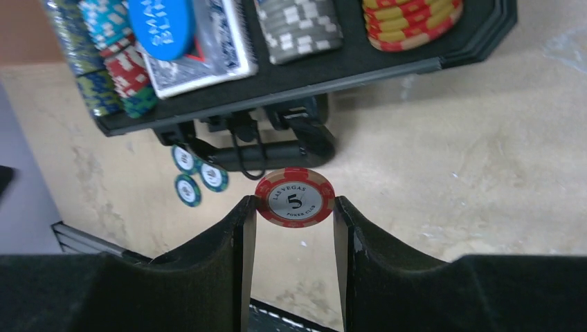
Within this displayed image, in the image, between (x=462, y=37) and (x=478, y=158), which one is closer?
(x=462, y=37)

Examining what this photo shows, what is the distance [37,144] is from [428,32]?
656 millimetres

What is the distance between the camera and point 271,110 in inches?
7.06

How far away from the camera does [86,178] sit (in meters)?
0.470

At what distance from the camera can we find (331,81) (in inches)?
5.94

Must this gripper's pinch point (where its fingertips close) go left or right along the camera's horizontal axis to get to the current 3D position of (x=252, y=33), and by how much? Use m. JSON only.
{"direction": "left", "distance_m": 0.024}

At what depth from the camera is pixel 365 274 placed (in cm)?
7.1

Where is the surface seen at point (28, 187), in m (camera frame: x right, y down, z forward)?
(-0.526, 0.033, 0.577)

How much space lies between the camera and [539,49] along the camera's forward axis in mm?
146

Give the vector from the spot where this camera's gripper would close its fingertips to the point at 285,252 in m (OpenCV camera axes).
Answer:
(-0.012, 0.064, 0.144)

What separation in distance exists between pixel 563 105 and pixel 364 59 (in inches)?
4.09

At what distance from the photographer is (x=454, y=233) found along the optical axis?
0.201 m

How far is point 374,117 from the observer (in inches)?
7.88

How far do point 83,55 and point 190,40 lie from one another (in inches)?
5.48

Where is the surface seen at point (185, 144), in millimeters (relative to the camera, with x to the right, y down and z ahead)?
(-92, -21, 244)

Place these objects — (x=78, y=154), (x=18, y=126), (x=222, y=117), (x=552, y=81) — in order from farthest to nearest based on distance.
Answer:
(x=18, y=126) → (x=78, y=154) → (x=222, y=117) → (x=552, y=81)

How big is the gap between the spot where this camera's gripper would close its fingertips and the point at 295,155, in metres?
0.070

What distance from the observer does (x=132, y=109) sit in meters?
0.230

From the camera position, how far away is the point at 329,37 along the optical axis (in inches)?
5.41

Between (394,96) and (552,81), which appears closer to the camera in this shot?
(552,81)

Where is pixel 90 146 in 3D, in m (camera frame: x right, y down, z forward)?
(-0.297, -0.035, 0.424)

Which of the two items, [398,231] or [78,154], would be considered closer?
[398,231]

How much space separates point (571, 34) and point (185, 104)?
22.1 cm

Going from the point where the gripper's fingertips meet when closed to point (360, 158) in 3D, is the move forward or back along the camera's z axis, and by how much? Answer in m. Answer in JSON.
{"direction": "forward", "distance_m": 0.067}

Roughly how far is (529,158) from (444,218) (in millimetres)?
61

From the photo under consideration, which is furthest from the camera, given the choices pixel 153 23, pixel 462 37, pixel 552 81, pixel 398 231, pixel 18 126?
pixel 18 126

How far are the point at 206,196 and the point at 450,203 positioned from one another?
0.238 metres
